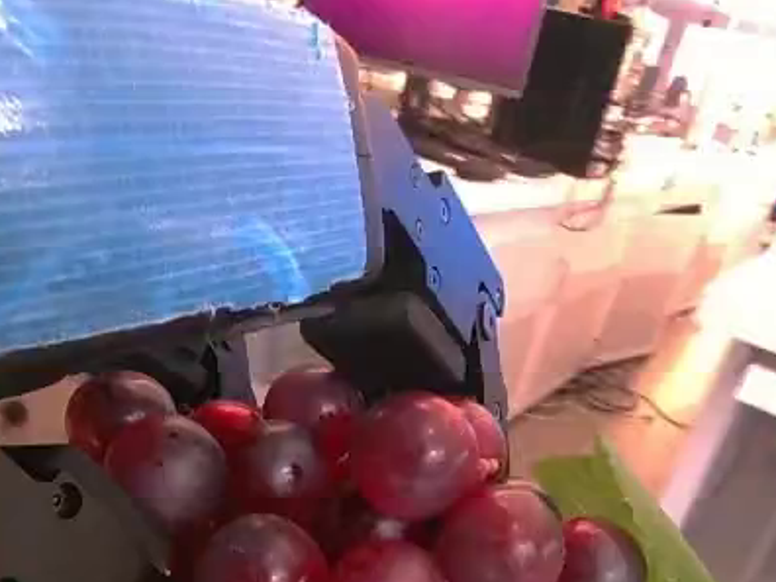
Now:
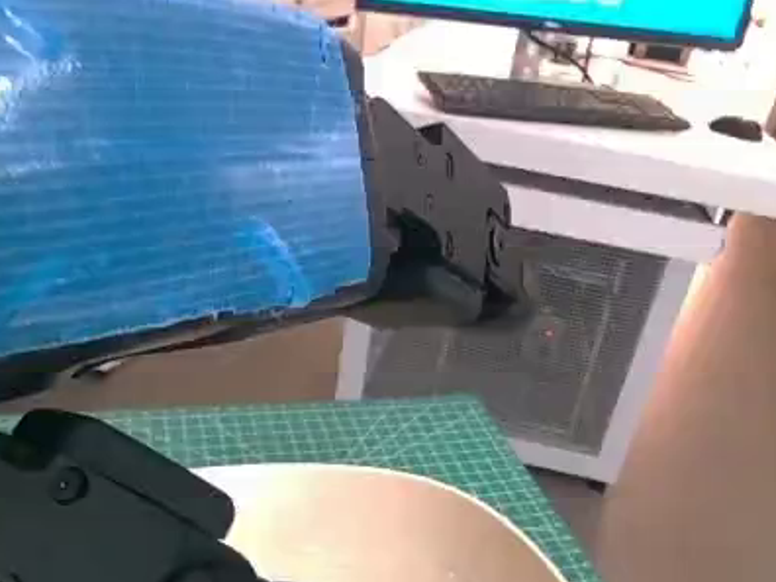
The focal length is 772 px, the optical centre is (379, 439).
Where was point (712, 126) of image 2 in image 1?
out of view
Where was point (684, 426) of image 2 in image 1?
out of view
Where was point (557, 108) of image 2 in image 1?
out of view
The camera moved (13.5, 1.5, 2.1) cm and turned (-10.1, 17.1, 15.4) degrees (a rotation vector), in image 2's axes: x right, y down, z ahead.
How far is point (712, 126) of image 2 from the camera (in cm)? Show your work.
Same point in image 1: out of view, so can't triangulate
Depth ≈ 126.5 cm
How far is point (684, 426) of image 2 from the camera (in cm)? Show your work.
Same point in image 1: out of view, so can't triangulate
Depth ≈ 189.8 cm
